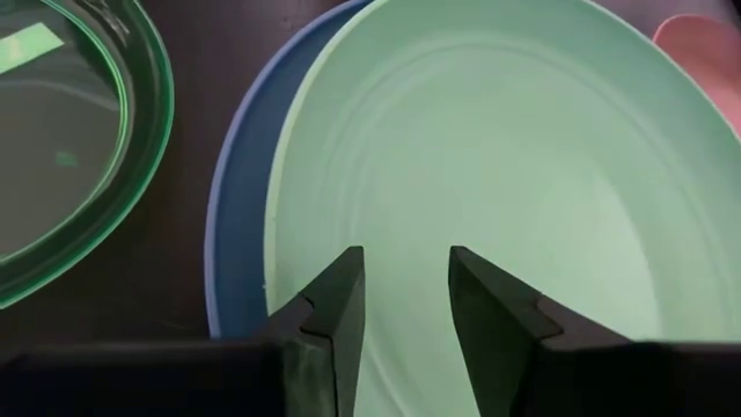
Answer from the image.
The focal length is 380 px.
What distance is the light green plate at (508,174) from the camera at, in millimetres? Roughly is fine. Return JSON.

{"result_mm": 188}

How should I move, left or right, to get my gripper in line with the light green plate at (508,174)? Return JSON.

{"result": "right"}

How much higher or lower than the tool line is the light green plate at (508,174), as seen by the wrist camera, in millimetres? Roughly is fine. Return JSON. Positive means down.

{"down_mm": -6}

